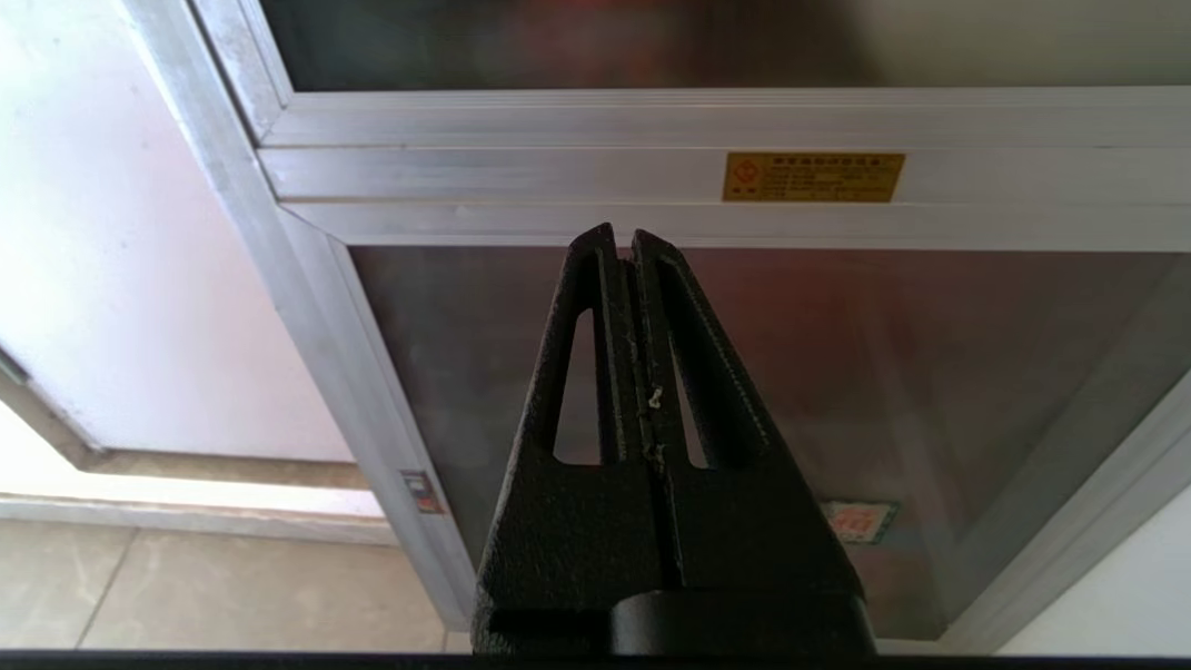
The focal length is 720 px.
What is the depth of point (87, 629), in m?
1.17
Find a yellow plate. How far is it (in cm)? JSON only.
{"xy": [812, 176], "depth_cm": 37.5}
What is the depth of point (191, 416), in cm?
108.6
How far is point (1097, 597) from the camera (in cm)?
67.6
